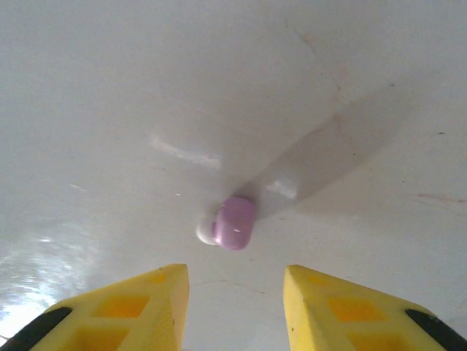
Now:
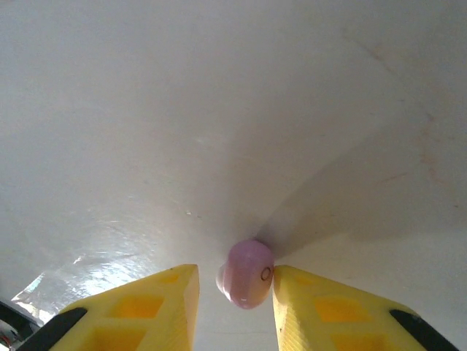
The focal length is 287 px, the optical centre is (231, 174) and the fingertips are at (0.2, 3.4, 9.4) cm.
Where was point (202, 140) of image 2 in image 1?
[178, 99]
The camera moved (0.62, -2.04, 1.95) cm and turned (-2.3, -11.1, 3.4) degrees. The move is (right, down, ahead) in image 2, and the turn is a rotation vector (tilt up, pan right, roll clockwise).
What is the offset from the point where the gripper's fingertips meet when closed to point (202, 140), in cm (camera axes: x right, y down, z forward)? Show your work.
In image 1: (178, 99)
Lens distortion: small
With the camera's turn undone = (178, 99) rotated by (2.3, 11.1, -3.4) degrees = (229, 90)
Parallax in y = 90 - 140 = -50 px
Pixels from centre = 90 - 174 = -84 px
Depth = (focal length * move down - pixels from centre * move ahead) / parallax = (287 * (-2.04) - (-84) * 1.95) / (-50) = (-585.48 - (-163.8)) / (-50) = -421.68 / (-50) = 8.4 cm
Right of the camera = (x - centre x) * depth / focal length = (202 - 231) * 8.4 / 287 = -0.8 cm
Down from the camera = (y - centre y) * depth / focal length = (140 - 174) * 8.4 / 287 = -1.0 cm
From the fingertips = (right, down, depth) - fingertips = (-0.8, -1.0, 8.4) - (0.2, 3.4, 9.4) = (-1.0, -4.4, -1.0) cm
Is that point where the fingertips would close? no
